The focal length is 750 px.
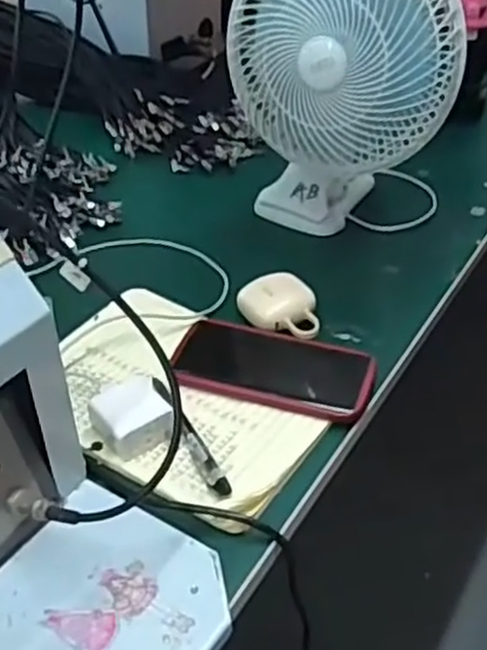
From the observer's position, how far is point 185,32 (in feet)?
3.804

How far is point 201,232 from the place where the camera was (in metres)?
0.818

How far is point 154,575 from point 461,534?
110.8 centimetres

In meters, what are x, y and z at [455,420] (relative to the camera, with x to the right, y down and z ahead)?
(0.444, 0.200, 1.548)

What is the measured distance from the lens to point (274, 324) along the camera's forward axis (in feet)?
2.185

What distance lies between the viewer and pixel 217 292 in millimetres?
724

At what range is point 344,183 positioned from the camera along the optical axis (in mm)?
847

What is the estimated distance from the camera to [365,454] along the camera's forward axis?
1.426 meters

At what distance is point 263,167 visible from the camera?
933mm

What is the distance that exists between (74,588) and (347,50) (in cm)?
46.3

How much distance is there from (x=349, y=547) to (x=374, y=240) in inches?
28.58

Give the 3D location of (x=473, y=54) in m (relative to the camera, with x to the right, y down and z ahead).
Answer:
(0.303, -0.356, 0.992)

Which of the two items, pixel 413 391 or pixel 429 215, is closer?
pixel 429 215

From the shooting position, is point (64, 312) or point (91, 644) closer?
point (91, 644)

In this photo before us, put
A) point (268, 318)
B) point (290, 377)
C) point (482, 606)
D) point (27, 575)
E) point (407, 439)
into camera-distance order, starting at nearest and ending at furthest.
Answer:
1. point (27, 575)
2. point (268, 318)
3. point (290, 377)
4. point (482, 606)
5. point (407, 439)

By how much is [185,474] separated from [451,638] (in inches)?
37.92

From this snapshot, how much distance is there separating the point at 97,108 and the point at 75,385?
52.2 centimetres

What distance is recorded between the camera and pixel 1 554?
18.73 inches

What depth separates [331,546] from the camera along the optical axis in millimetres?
1324

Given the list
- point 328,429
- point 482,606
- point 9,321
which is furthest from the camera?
point 482,606

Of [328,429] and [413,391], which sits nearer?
[328,429]

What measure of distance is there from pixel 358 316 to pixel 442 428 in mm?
896

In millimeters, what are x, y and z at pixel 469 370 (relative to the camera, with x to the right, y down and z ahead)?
(492, 99, 1614)
